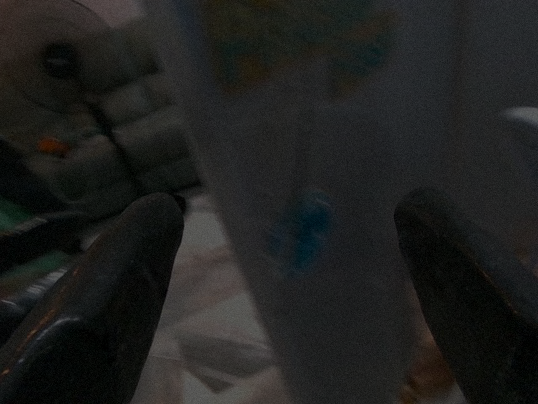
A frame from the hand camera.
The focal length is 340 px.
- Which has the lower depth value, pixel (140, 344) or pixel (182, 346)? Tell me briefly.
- Comparing how far pixel (140, 344) and pixel (182, 346) are from the camera, the nearer is pixel (140, 344).
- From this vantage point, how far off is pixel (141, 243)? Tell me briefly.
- In this image, the depth of pixel (141, 243) is roughly 7 centimetres.
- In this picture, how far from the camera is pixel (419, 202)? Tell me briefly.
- The depth of pixel (419, 202) is 9 centimetres.
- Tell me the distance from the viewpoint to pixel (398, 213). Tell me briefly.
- Measured from the camera, pixel (398, 213) is 10 centimetres away.
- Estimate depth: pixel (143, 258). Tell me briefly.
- Pixel (143, 258) sits 7 centimetres from the camera.
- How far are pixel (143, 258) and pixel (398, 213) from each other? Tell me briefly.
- Going straight from pixel (143, 258) to pixel (398, 213) covers 7 centimetres.
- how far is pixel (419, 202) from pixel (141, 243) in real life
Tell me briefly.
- The actual distance between pixel (141, 243) and pixel (419, 202) is close to 7 centimetres.
